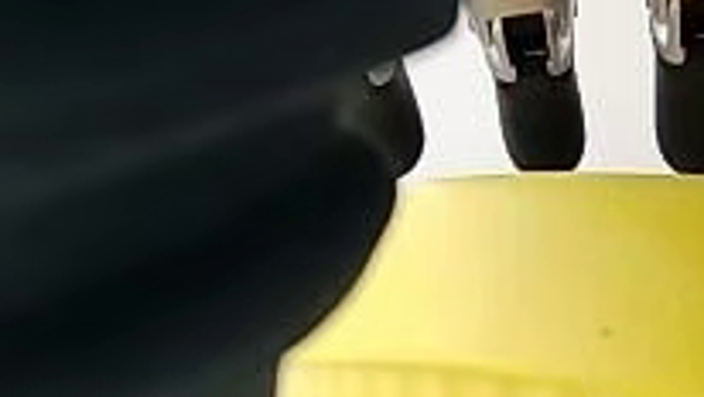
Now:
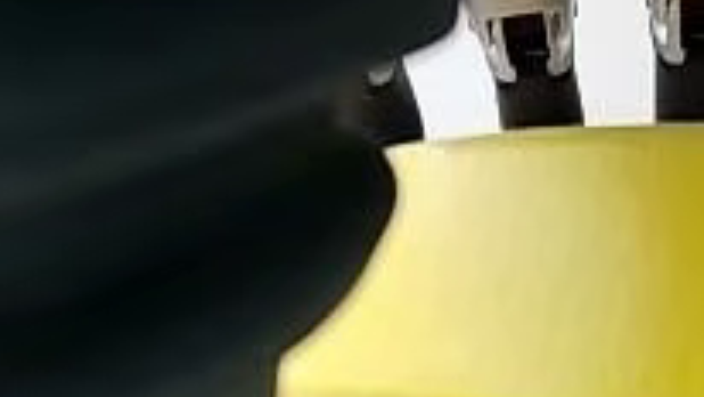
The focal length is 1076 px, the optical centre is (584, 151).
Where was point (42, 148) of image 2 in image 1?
on the gripper
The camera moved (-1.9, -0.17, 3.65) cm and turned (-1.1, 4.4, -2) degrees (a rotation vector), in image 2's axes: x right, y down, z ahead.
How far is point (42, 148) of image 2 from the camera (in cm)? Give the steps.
Same point in image 1: it moves with the camera, so can't triangulate
Depth ≈ 5.5 cm
